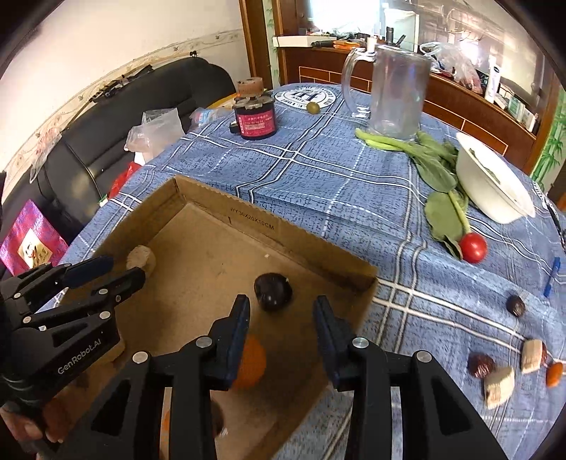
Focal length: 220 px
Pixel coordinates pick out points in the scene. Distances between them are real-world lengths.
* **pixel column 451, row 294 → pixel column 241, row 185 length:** 22 cm
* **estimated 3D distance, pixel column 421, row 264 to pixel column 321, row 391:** 13 cm
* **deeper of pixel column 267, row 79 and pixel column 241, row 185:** pixel column 267, row 79
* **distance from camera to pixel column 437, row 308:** 13 cm
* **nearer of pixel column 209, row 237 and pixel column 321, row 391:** pixel column 321, row 391
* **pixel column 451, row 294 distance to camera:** 14 cm
